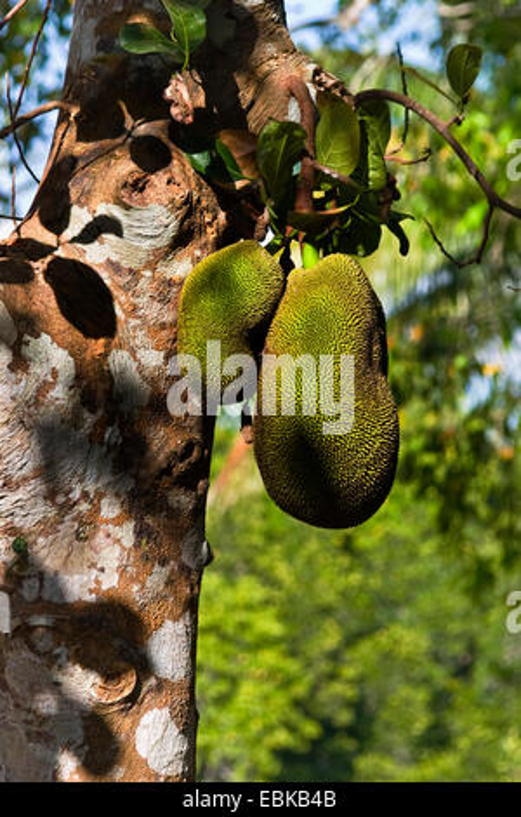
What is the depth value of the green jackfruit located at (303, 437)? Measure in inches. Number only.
76.2
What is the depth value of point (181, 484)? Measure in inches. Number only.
76.1
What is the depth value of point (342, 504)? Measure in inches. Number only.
76.8
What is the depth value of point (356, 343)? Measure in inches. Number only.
77.7
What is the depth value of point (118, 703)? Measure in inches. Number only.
71.9
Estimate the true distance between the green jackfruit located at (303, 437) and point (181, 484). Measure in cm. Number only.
16.6
